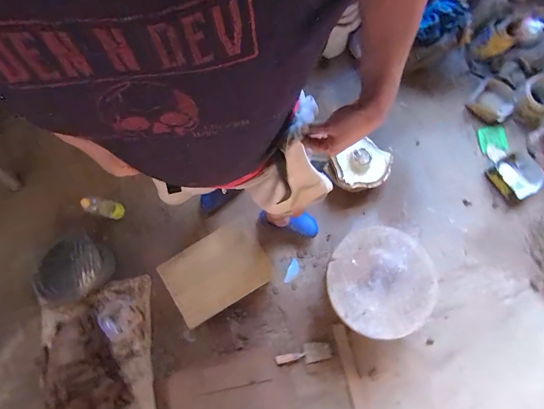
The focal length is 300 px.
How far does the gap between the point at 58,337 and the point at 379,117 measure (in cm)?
155.7

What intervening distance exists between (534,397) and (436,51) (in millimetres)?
1657

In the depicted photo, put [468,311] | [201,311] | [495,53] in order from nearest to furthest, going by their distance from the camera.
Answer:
[201,311], [468,311], [495,53]

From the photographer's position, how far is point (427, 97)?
5.296 feet

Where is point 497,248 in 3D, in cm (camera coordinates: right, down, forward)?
(106.3, 20.8, 139.3)

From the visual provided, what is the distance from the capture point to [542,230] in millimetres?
1422

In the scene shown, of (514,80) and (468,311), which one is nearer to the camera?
(468,311)

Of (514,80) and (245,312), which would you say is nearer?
(245,312)

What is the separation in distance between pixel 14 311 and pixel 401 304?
1945 mm

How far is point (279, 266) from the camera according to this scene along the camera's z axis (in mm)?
1410

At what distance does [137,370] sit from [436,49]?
208.6 centimetres

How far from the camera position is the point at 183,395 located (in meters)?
1.295

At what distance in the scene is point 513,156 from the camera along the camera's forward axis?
1549 millimetres

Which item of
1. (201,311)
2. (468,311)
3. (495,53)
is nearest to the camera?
(201,311)

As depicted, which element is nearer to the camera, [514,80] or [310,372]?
[310,372]

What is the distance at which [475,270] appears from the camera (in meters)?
1.378

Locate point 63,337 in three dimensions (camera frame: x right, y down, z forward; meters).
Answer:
(-0.911, 0.577, 1.289)

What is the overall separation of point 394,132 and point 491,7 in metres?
0.791

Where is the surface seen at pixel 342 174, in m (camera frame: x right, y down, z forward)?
(0.320, -0.133, 1.332)

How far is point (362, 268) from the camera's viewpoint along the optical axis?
1147 mm

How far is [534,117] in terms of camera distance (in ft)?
4.924

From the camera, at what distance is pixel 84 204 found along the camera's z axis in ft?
3.971

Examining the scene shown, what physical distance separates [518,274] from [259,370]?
128.5 cm
